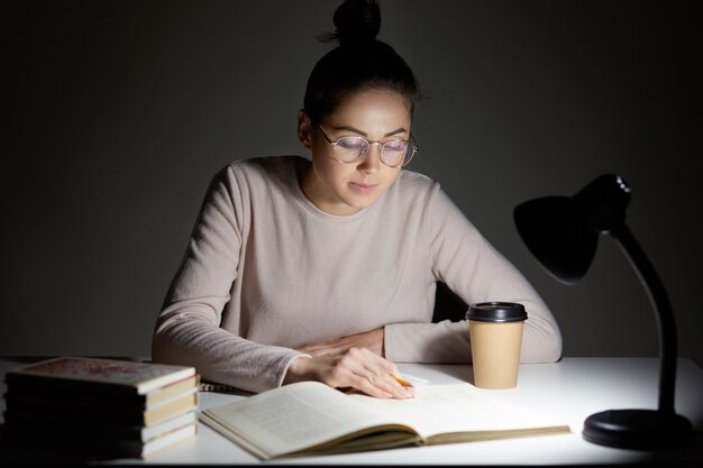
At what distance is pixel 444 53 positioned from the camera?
11.2 feet

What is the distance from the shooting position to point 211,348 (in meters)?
1.78

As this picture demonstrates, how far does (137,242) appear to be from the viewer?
3.51 meters

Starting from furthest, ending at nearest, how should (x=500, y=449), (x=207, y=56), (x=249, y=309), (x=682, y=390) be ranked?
1. (x=207, y=56)
2. (x=249, y=309)
3. (x=682, y=390)
4. (x=500, y=449)

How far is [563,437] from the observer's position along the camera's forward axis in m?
1.40

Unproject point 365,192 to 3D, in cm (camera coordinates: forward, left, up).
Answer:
(205, -3, 9)

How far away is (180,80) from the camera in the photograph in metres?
3.46

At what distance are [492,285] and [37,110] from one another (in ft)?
6.83

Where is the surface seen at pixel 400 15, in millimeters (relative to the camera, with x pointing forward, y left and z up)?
(3404, -176, 791)

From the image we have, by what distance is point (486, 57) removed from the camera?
344 centimetres

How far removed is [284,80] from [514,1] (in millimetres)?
886

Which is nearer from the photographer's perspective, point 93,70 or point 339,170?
point 339,170

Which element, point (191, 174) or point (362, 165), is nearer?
point (362, 165)

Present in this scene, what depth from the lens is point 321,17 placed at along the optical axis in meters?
3.43

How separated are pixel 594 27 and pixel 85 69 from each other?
1.87 meters

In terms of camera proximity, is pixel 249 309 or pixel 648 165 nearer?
pixel 249 309

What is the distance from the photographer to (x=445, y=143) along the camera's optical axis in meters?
3.47

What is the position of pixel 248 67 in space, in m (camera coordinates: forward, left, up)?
(3.45, 0.38, 0.61)

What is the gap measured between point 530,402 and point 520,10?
213cm

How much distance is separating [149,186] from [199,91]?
40 cm

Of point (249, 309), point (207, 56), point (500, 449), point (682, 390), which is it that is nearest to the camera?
point (500, 449)

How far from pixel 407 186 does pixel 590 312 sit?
149cm

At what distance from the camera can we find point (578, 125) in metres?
3.46
